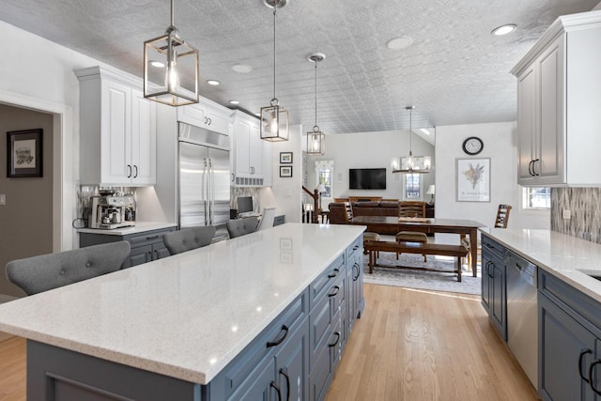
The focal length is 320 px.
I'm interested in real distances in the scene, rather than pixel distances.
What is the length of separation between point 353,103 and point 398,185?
7952 mm

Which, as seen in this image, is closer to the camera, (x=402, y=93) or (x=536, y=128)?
(x=536, y=128)

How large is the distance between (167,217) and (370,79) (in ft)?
9.70

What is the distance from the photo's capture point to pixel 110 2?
2256 millimetres

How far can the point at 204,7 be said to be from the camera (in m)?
2.33

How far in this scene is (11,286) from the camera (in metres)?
3.27

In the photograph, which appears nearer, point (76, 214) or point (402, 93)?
point (76, 214)

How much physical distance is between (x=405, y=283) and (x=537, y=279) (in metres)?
2.50

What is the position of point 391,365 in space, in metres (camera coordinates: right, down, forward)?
(0.65, 1.18, 2.27)

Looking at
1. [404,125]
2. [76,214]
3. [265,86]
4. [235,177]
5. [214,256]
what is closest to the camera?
[214,256]

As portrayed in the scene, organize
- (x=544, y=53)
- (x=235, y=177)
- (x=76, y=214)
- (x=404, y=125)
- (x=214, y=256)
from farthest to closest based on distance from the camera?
(x=404, y=125) → (x=235, y=177) → (x=76, y=214) → (x=544, y=53) → (x=214, y=256)

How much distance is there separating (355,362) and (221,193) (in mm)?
2924

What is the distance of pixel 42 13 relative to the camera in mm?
2412

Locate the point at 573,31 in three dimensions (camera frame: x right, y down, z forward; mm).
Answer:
(1666, -1032, 1935)

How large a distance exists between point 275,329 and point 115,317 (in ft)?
1.60

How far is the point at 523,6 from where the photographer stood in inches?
91.9

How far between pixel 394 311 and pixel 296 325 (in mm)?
2314

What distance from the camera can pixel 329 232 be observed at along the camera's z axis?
109 inches

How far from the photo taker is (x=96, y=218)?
313 cm

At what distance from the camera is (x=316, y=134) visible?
3168 millimetres

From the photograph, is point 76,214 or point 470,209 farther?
point 470,209

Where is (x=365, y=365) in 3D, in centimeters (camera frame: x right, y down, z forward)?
(47, 118, 226)

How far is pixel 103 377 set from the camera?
2.59ft
